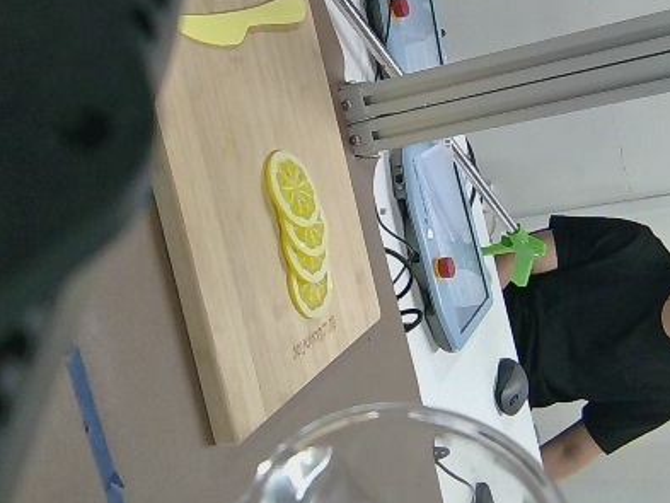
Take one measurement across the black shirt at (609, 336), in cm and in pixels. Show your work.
Real size ≈ 49.6 cm
Endpoints: (582, 219), (633, 438)
Apparent size = sqrt((633 - 582)^2 + (438 - 219)^2) = 225 px
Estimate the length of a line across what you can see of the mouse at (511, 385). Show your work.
Real size ≈ 9.2 cm
Endpoints: (511, 358), (511, 415)
Apparent size = 415 - 358 = 57 px
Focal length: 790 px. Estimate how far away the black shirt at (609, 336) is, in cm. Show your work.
Depth = focal length * real size / apparent size = 790 * 49.6 / 225 = 174.2 cm
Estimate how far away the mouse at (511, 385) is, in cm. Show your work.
Depth = focal length * real size / apparent size = 790 * 9.2 / 57 = 127.5 cm
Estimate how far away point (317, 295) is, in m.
0.58
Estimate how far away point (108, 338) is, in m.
0.42
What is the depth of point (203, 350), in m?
0.47
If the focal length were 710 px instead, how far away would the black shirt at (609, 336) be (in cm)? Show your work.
Depth = focal length * real size / apparent size = 710 * 49.6 / 225 = 156.5 cm
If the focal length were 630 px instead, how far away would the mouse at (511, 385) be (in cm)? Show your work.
Depth = focal length * real size / apparent size = 630 * 9.2 / 57 = 101.7 cm
